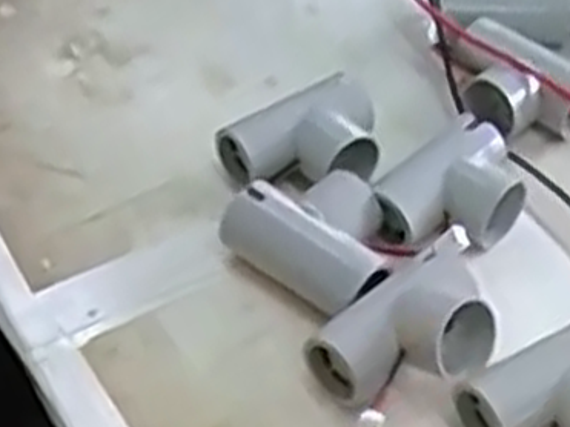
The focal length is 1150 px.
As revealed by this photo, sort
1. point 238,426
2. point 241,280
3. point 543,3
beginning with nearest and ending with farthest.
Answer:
point 238,426 → point 241,280 → point 543,3

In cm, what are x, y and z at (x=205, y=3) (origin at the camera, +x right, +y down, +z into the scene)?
(-4.6, -12.0, 67.1)

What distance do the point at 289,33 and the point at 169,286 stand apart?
0.694ft

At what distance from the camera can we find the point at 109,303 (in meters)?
0.51

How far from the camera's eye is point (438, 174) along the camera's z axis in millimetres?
535

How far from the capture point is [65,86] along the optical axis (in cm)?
62.0

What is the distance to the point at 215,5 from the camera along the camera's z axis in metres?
0.67

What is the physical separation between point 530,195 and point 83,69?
25.4 cm

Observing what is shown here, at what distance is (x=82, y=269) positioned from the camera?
52.9 centimetres

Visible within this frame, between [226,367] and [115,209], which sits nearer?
[226,367]

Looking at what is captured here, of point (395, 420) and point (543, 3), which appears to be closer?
point (395, 420)

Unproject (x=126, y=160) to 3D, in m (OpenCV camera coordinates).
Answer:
(-0.078, -0.026, 0.576)

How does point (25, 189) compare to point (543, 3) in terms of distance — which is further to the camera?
point (543, 3)

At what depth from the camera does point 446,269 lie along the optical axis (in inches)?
19.26

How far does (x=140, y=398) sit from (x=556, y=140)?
10.24 inches

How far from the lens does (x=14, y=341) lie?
1.637 ft

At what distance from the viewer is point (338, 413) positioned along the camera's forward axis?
467 mm

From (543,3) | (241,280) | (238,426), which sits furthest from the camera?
(543,3)

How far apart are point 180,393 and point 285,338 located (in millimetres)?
52

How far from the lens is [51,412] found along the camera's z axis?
18.94 inches

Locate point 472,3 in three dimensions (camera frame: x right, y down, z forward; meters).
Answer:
(0.102, -0.114, 0.634)

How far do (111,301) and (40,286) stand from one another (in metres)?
0.03

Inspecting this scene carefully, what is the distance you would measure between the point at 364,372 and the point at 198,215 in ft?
0.45
